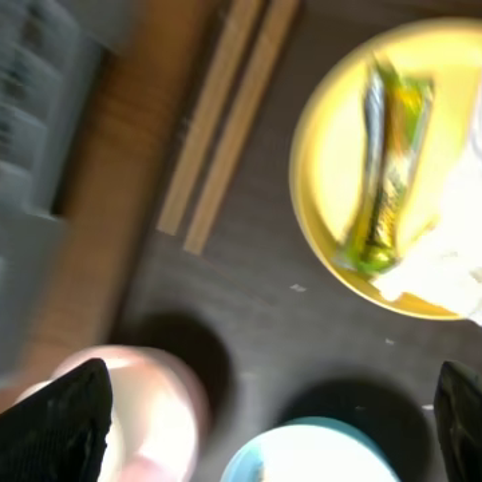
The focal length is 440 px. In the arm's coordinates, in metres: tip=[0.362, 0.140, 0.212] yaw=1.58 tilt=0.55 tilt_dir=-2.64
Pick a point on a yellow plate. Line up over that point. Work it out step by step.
Yellow plate: at (437, 48)
Spot straight below the gripper: (356, 304)
Offset right in the image ≈ 0.055 m
Offset up in the image ≈ 0.166 m
Image right, in the arm's axes = (cos(yaw), sin(yaw)) = (cos(1.58), sin(1.58)) = (-0.009, 1.000)
Image up, in the arm's axes = (-sin(yaw), cos(yaw)) = (-1.000, -0.009)
Move = offset right × image right + offset up × image up = 0.055 × (-0.009, 1.000) + 0.166 × (-1.000, -0.009) = (-0.166, 0.054) m
New position = tip + move = (0.362, 0.140) + (-0.166, 0.054) = (0.196, 0.194) m
Distance to move = √((-0.166)² + 0.054²) = 0.175 m
Lined up before the move (within 0.02 m)? 0.175 ≥ 0.02, so no
